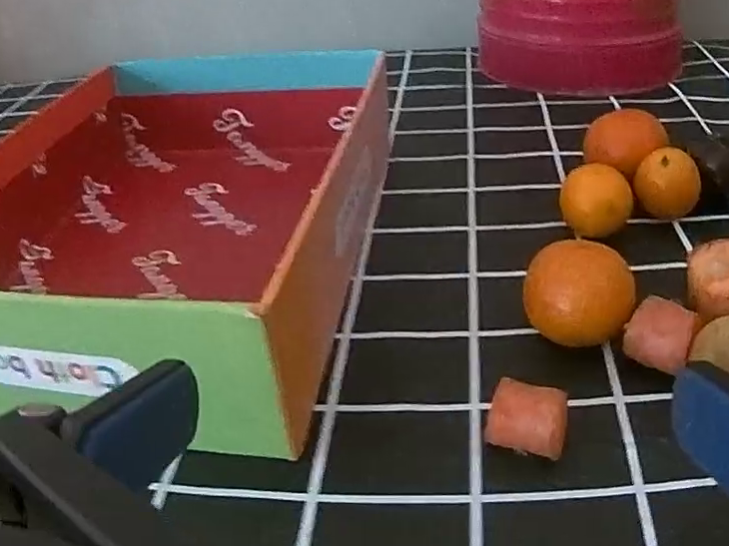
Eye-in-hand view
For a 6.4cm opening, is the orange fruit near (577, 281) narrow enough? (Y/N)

Y

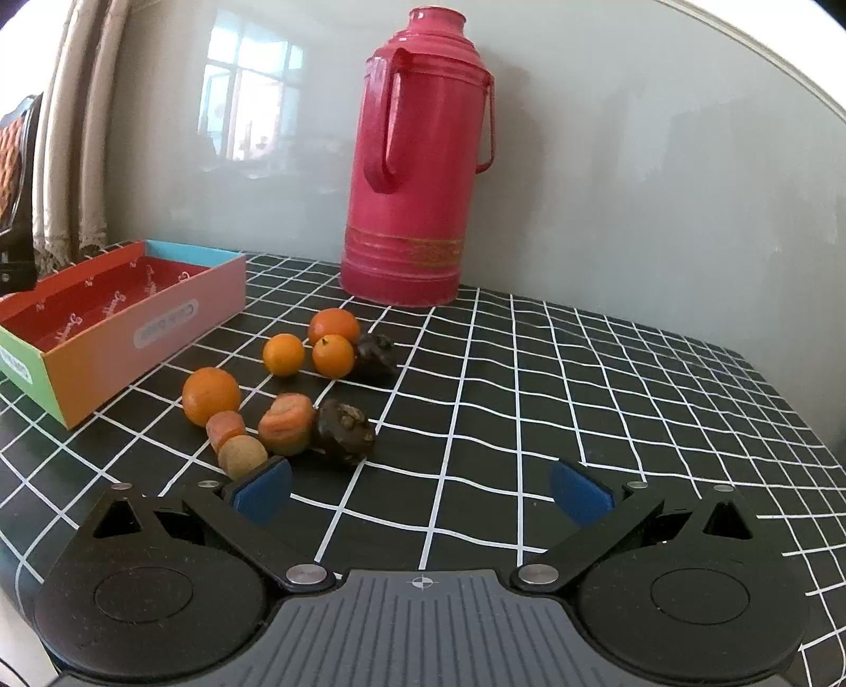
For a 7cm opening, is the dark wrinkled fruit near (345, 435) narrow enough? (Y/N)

Y

